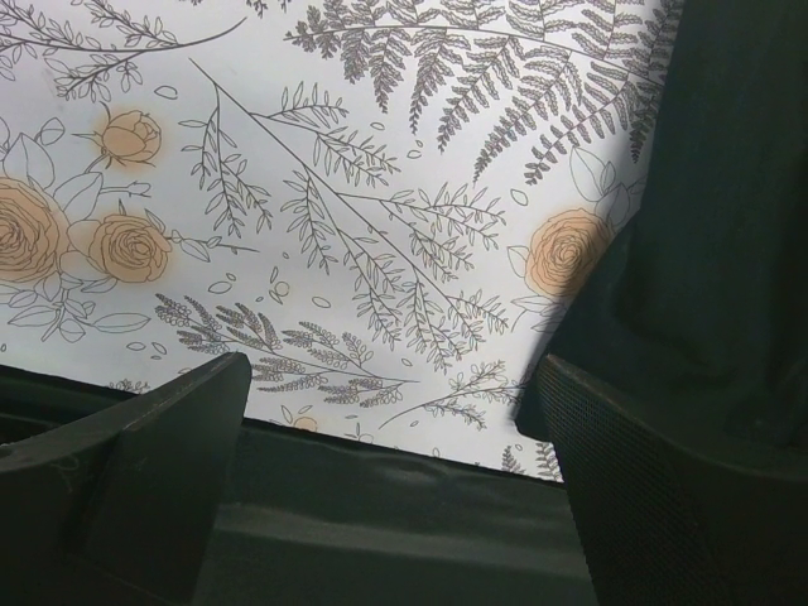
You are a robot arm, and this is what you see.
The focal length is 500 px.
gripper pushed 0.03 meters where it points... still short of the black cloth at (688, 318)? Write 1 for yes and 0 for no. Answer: 1
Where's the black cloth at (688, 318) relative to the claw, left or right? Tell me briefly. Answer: Right, that's it.
